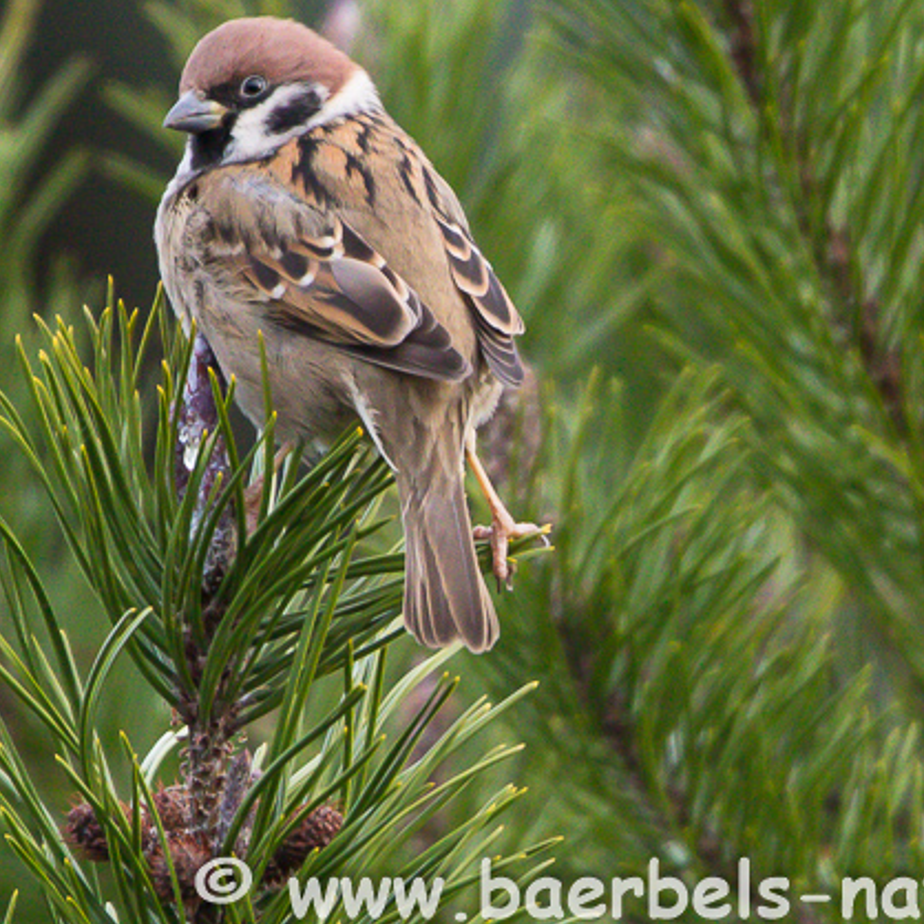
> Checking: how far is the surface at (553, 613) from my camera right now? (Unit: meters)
0.483
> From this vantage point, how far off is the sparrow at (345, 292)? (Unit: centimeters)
54.4
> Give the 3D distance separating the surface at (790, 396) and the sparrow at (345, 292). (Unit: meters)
0.098
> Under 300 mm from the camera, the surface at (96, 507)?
no
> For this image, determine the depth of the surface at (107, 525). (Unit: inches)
16.8
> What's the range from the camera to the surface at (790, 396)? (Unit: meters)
0.482
